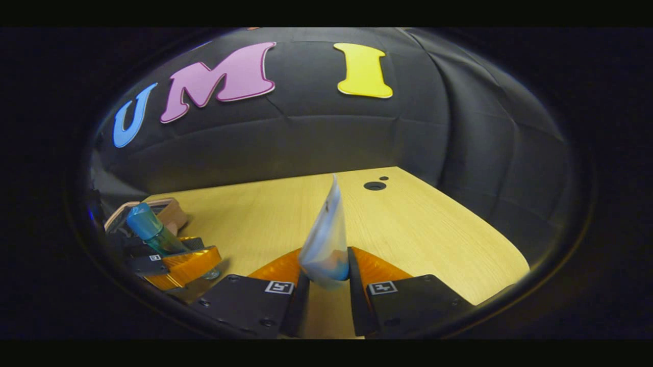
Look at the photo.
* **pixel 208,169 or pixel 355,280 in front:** Pixel 355,280.
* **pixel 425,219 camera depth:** 24.5 cm.
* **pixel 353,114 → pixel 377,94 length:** 11.0 cm.
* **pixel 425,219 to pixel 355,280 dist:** 23.3 cm.
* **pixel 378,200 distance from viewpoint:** 32.9 cm.
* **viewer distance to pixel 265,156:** 42.0 cm.
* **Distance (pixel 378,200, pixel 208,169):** 53.6 cm.
